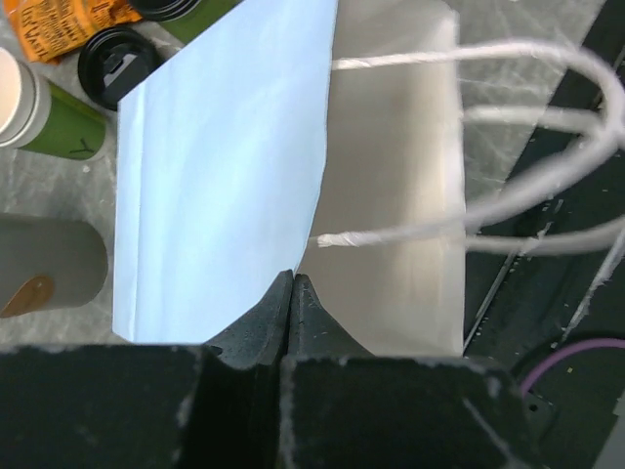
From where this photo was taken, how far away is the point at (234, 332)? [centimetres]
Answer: 8.8 centimetres.
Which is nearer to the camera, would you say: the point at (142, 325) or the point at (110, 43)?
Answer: The point at (142, 325).
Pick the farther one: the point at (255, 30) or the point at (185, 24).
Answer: The point at (185, 24).
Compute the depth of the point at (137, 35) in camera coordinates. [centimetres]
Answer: 42.7 centimetres.
